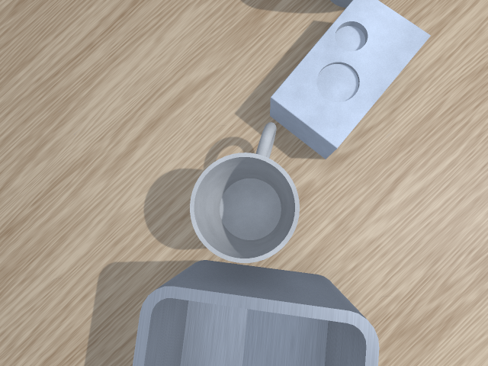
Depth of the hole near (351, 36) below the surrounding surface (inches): 0.3 in
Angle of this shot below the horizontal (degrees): 82°
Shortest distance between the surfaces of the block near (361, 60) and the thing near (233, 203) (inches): 0.7 in
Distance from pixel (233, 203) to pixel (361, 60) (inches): 7.5 in
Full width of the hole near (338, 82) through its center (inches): 1.6 in
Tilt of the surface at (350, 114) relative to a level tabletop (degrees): 0°
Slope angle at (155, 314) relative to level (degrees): 90°
